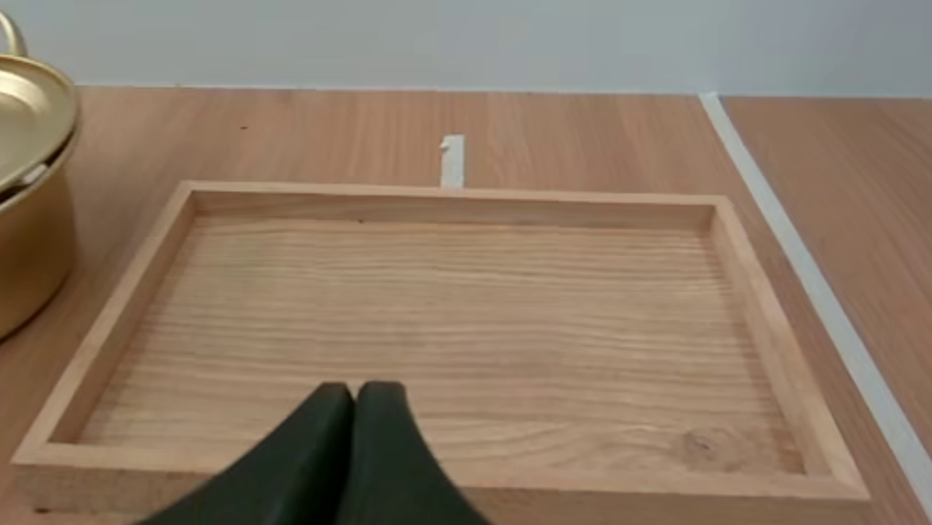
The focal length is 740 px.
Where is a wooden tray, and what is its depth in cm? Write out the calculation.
Pixel: (591, 347)
Edge pixels: (82, 346), (809, 372)
Apparent size = sqrt((809 - 82)^2 + (372 - 346)^2) = 727 px
True size ≈ 26.1 cm
Distance from the camera = focal length * true size / apparent size = 740 * 26.1 / 727 = 26.6 cm
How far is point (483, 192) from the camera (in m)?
0.348
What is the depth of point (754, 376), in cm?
27.5
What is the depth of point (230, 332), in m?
0.294
